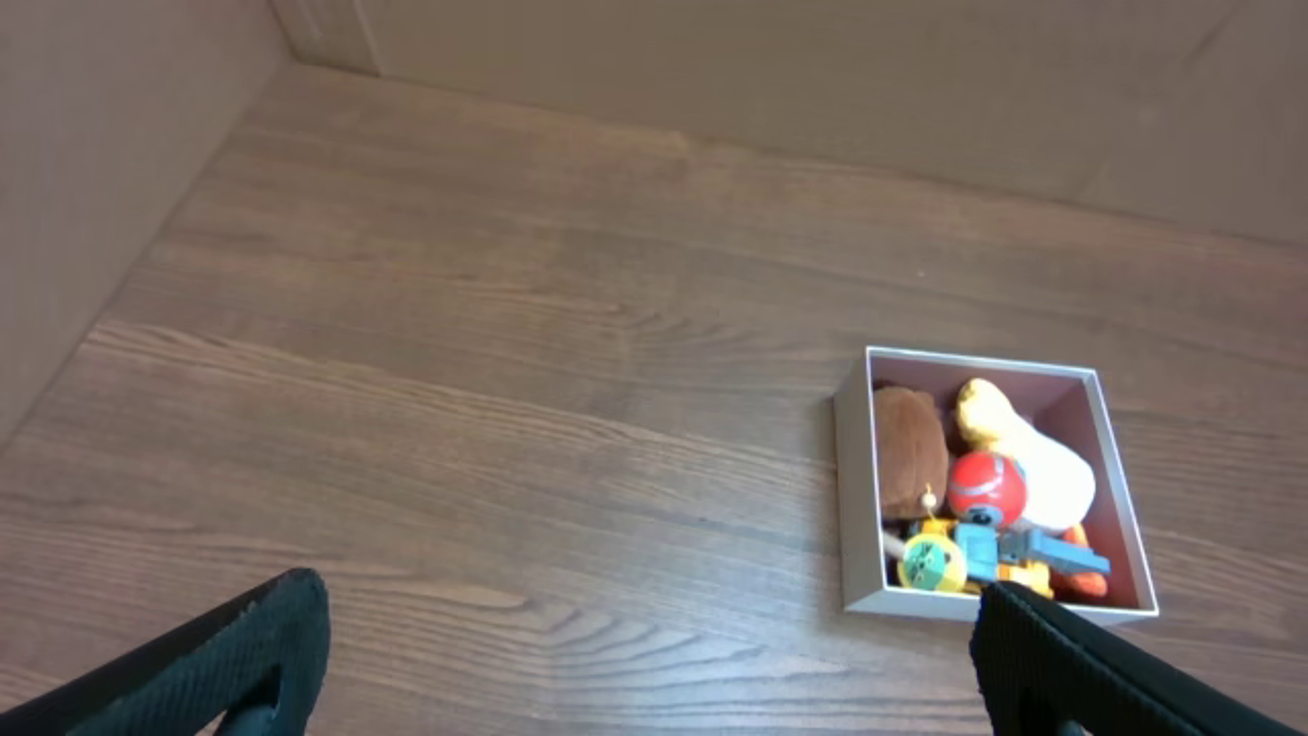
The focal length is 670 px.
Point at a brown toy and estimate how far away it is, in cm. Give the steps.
Pixel: (910, 430)
Opposite edges: (907, 390), (916, 518)
Size in pixels = √((916 - 907)² + (518 - 390)²) = 128 px
Physical size ≈ 10.0 cm
Depth = focal length · physical size / size in pixels = 670 · 10.0 / 128 = 52.3 cm
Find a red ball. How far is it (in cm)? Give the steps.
Pixel: (988, 483)
Opposite edges: (949, 482), (1027, 495)
Size in pixels = √((1027 - 949)² + (495 - 482)²) = 79 px
Physical size ≈ 5.8 cm
Depth = focal length · physical size / size in pixels = 670 · 5.8 / 79 = 49.2 cm
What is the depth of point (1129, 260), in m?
0.715
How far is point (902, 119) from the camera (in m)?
0.695
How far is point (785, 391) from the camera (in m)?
0.615
